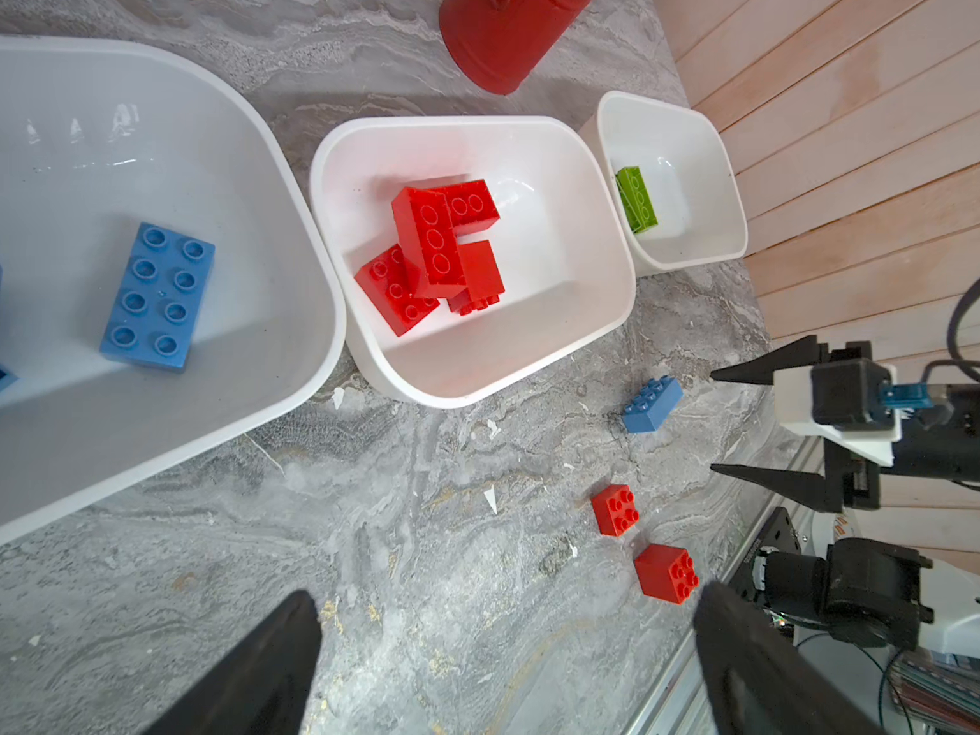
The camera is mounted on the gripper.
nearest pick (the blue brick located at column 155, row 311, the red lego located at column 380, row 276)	blue brick
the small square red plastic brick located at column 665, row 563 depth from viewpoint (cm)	37
